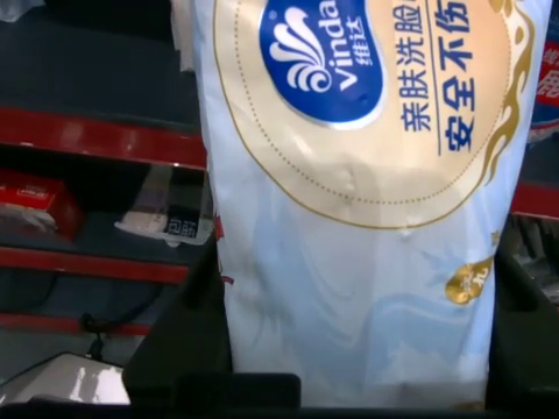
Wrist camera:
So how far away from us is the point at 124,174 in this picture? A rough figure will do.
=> About 84 cm
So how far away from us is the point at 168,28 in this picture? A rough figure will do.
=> About 47 cm
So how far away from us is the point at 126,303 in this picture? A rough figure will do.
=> About 109 cm
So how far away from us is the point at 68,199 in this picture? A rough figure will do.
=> About 72 cm
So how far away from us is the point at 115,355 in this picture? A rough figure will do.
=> About 105 cm
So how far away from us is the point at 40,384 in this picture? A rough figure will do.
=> About 90 cm
